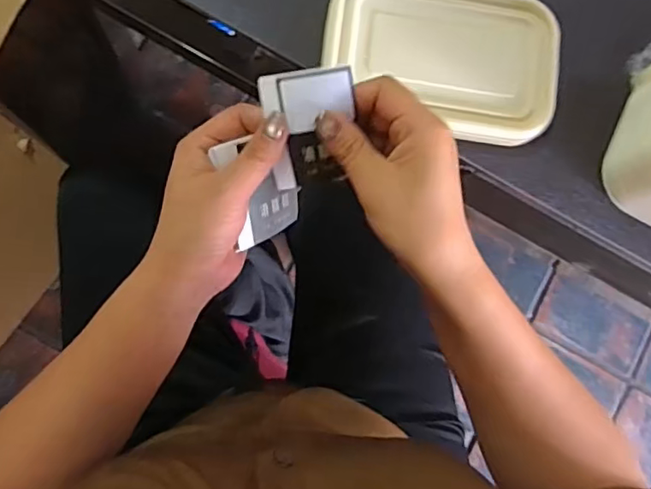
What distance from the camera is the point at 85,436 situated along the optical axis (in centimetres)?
33.5

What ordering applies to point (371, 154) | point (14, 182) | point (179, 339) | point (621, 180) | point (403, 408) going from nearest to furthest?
point (371, 154) < point (179, 339) < point (621, 180) < point (403, 408) < point (14, 182)

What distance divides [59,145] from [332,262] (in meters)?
0.68

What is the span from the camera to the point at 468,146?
0.47m

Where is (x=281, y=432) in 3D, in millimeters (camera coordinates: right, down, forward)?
(-29, 121, 362)

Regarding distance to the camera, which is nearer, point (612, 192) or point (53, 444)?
point (53, 444)

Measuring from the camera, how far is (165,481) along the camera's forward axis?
0.917 ft

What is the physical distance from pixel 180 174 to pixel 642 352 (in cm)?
102.2

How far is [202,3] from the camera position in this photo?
623 millimetres

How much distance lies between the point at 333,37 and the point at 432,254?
0.668ft

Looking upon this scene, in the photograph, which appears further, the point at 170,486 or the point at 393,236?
the point at 393,236

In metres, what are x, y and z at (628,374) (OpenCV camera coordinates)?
(0.549, 0.236, 1.063)

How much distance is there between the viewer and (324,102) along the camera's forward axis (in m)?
0.32

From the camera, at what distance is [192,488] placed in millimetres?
276

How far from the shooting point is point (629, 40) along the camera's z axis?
486 mm

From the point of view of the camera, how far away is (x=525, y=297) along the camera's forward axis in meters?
1.06

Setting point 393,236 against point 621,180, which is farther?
point 621,180

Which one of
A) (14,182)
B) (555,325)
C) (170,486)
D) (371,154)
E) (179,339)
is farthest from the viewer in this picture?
(555,325)

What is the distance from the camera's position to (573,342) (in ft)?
3.51

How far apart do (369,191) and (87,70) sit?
0.82m

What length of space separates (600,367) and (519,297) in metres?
0.19

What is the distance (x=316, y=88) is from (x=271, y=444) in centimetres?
21.2

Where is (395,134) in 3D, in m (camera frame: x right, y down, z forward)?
(0.039, -0.062, 0.317)
